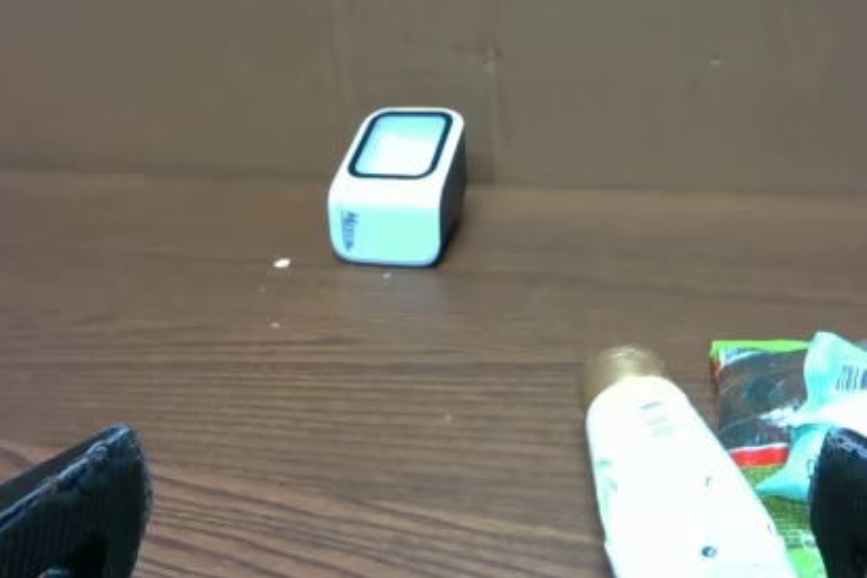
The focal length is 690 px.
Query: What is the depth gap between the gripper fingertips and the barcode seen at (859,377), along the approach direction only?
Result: 15.5 cm more.
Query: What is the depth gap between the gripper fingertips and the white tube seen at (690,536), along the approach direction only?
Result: 11.0 cm more.
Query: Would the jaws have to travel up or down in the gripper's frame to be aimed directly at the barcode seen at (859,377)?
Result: For pointing at the barcode seen at (859,377), the required vertical shift in the gripper's frame is down.
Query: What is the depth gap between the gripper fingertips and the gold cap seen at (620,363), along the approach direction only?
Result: 20.5 cm more.
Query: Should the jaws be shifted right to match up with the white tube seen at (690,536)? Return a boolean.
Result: true
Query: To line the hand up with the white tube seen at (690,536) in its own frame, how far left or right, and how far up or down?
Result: You'd move 7.9 cm right and 14.4 cm down.
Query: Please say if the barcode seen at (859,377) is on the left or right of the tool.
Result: Hmm, right.
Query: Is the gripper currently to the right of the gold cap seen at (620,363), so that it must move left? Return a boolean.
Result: false
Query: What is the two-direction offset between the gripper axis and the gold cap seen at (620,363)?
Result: It's 7.0 cm right and 13.6 cm down in the gripper's frame.
